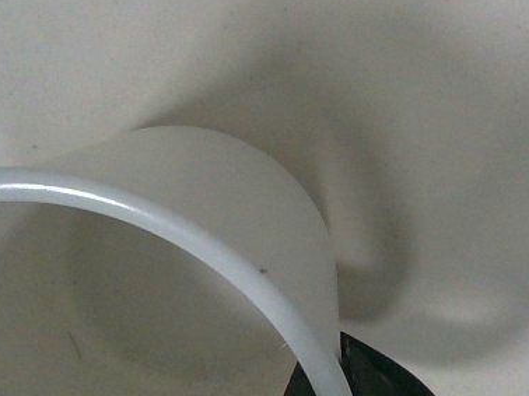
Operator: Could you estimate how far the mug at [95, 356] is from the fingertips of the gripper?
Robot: 0.094 meters
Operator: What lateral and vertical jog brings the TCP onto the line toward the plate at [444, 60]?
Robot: 0.038 meters right, 0.037 meters up
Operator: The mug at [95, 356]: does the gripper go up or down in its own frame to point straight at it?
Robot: down
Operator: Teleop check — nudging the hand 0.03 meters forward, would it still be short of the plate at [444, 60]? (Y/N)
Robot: Y
